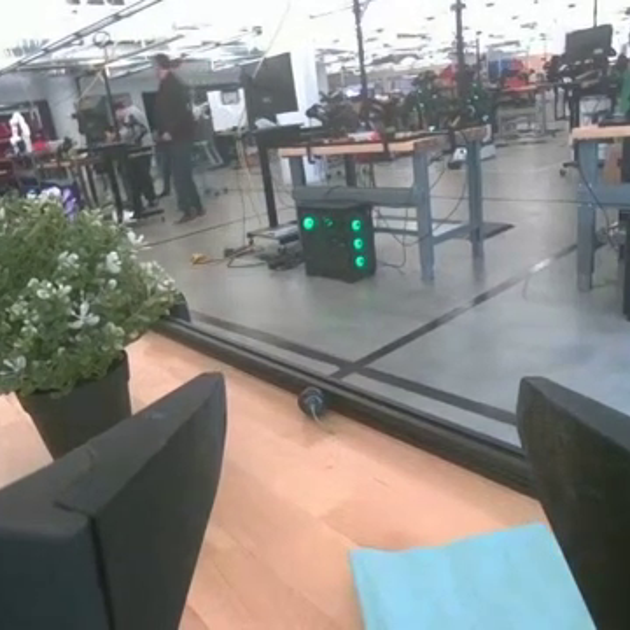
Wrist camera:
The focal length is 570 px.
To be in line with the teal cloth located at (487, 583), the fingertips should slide 0.073 m right.
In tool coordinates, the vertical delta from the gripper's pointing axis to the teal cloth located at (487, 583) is 0.173 m down.
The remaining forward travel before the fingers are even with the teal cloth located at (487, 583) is 0.124 m.
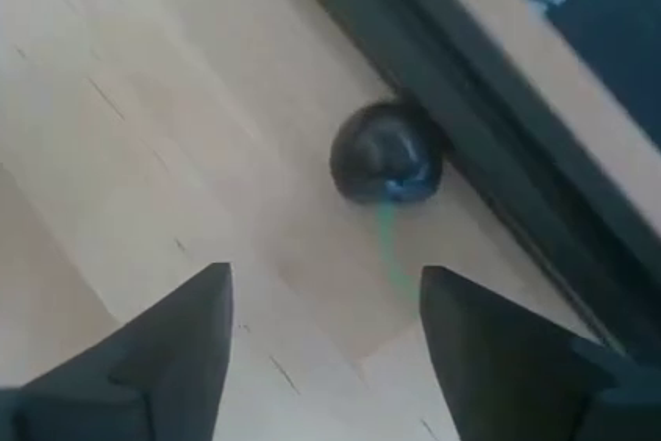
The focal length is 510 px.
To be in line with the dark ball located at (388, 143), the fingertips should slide 0.014 m right.
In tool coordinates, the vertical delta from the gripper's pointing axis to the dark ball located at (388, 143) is 0.032 m up.
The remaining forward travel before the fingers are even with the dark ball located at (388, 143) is 0.016 m.
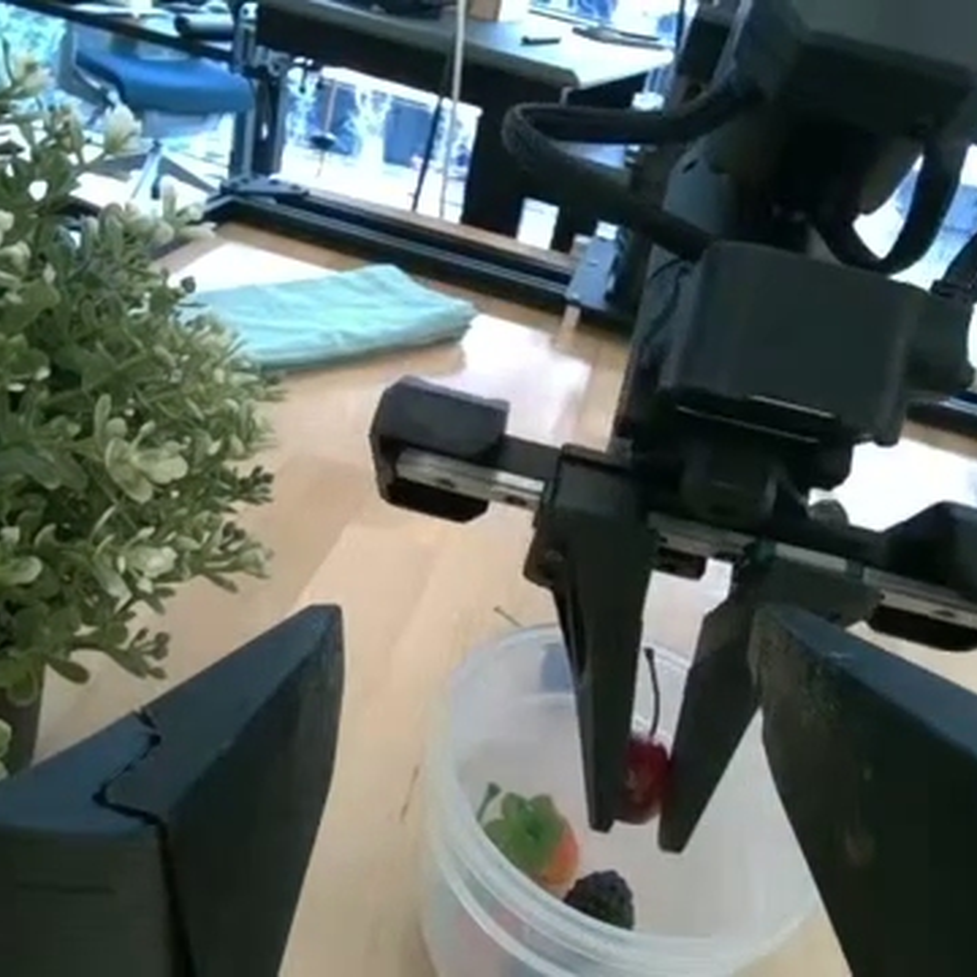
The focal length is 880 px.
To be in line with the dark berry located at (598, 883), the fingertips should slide 0.029 m right.
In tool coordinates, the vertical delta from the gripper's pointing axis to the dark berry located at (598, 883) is 0.130 m down.
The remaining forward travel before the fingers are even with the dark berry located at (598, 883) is 0.098 m.
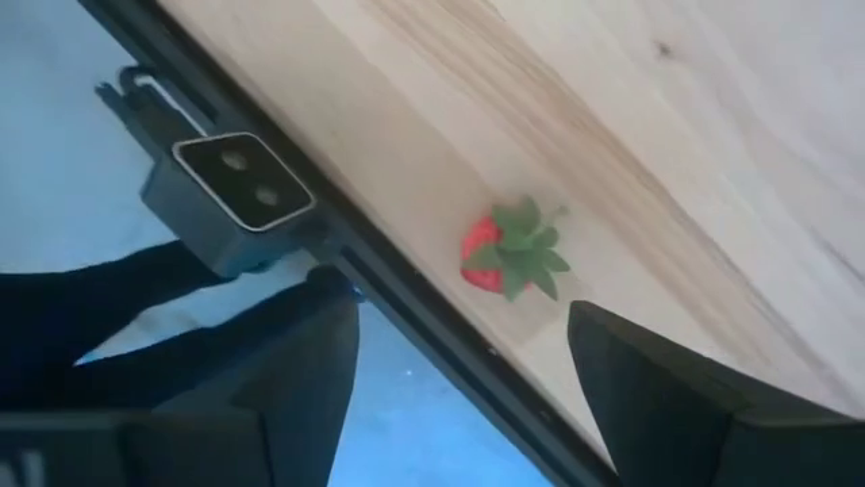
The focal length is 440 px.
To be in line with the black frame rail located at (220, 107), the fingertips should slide 0.101 m left.
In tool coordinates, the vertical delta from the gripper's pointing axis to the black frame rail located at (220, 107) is 0.044 m up.
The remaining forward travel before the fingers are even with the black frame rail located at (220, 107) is 0.099 m.
